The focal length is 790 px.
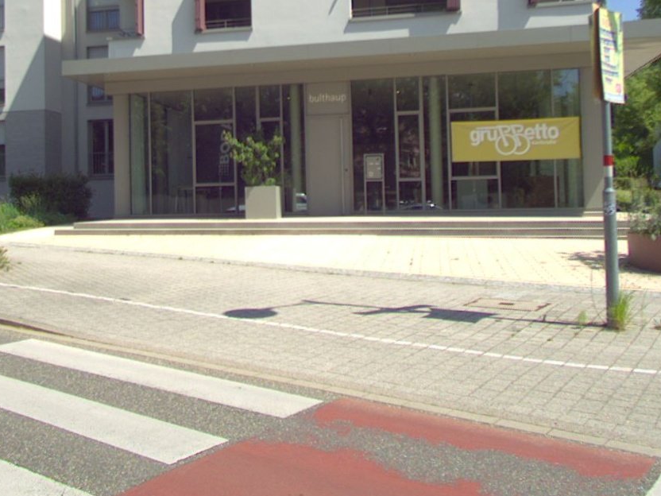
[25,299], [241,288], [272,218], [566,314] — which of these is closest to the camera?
[566,314]

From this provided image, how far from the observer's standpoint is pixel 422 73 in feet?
67.2

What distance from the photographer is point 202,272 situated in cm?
1244

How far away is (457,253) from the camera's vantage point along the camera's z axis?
14611mm

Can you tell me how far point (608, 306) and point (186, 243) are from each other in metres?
9.63

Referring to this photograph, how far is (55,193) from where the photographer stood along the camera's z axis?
24.6 metres

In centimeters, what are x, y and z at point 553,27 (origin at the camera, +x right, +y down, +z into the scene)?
(542, -531, 2014)

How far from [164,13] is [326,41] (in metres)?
4.66

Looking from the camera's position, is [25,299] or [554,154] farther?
[554,154]

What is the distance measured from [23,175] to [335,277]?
2102cm

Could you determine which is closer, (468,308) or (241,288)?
(468,308)

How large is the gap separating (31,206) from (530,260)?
56.2ft

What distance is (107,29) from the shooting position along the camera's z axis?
97.7ft

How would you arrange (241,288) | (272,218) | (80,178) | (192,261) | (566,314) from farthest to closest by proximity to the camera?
(80,178) > (272,218) > (192,261) > (241,288) > (566,314)

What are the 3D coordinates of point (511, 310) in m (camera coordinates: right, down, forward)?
(1.88, 0.62, 8.92)

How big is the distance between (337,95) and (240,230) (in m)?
5.01

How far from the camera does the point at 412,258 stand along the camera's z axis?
45.7ft

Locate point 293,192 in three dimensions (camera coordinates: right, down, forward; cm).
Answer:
(-103, -143, 2134)

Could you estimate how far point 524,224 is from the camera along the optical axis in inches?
688

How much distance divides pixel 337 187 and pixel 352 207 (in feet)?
2.09

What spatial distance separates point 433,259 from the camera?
546 inches

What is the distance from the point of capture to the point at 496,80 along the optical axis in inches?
806
